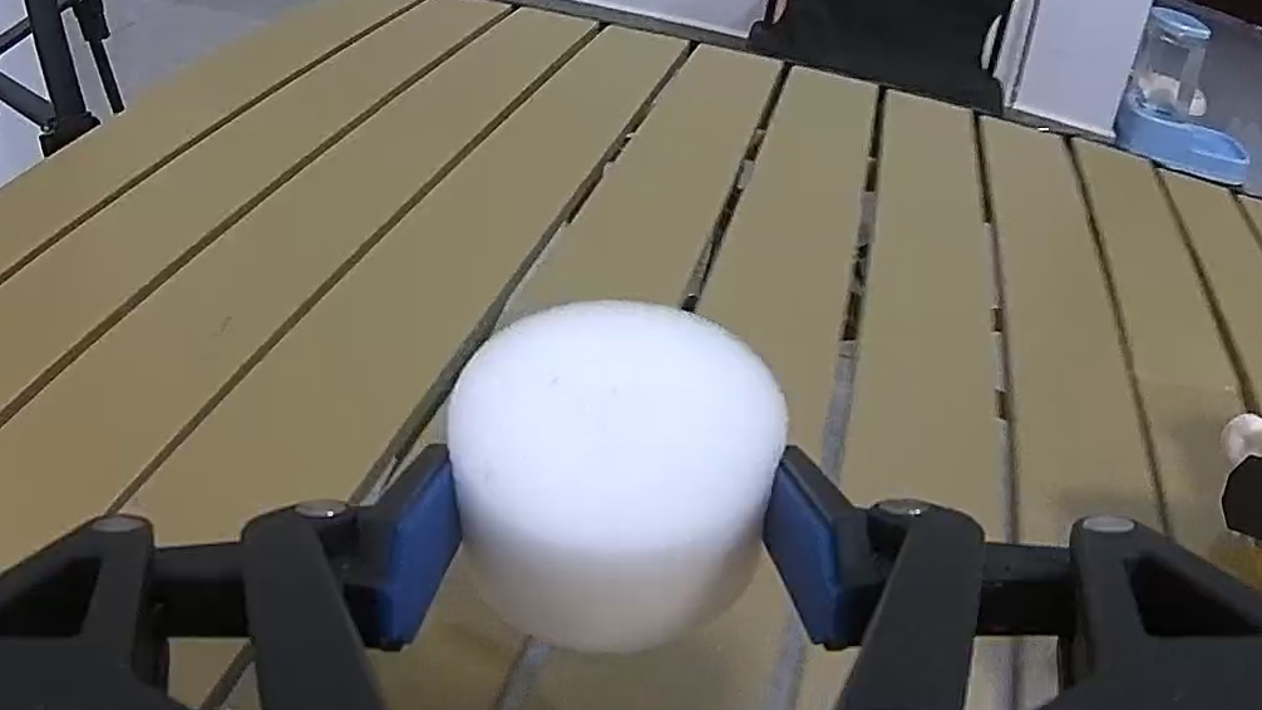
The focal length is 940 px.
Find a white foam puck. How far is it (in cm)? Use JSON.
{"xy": [616, 468], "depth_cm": 12.7}
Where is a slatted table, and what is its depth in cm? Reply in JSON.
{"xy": [121, 255], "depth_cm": 31.8}
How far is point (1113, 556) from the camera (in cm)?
8.5
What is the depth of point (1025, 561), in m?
0.098
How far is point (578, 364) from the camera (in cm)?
14.0
